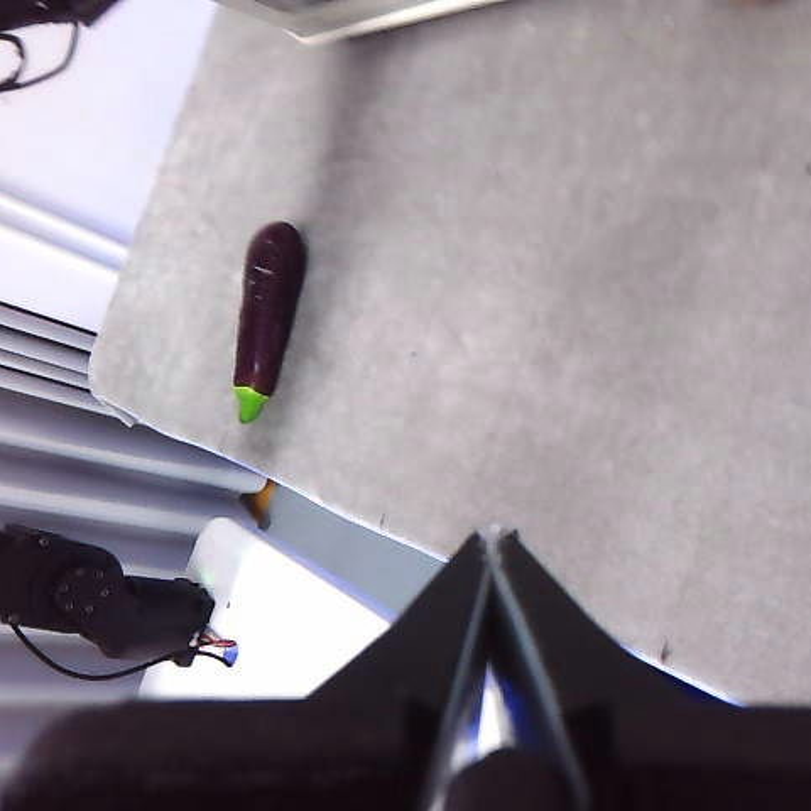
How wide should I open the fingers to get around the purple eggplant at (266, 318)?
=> Around 4.1 cm.
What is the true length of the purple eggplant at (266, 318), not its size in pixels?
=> Around 17.1 cm.
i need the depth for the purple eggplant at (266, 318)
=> Around 62.4 cm.
